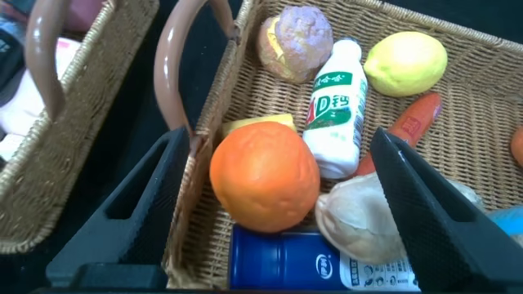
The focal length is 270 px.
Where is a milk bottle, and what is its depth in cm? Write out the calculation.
Position in the image: (337, 106)
Edges: (309, 105), (364, 112)
Span in the image = √((364 - 309)² + (112 - 105)²) = 55 px
Physical span ≈ 4.8 cm
Distance from the camera = focal length · physical span / span in the image = 270 · 4.8 / 55 = 23.6 cm
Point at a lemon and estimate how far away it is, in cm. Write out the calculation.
Position in the image: (406, 63)
Edges: (405, 31), (405, 95)
Span in the image = 95 - 31 = 64 px
Physical span ≈ 6.5 cm
Distance from the camera = focal length · physical span / span in the image = 270 · 6.5 / 64 = 27.4 cm
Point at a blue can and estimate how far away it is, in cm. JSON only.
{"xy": [285, 261], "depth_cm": 17.2}
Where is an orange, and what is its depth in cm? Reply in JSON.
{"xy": [263, 176], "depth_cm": 15.7}
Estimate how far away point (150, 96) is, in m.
0.27
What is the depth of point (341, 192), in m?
0.17
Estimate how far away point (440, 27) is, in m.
0.28
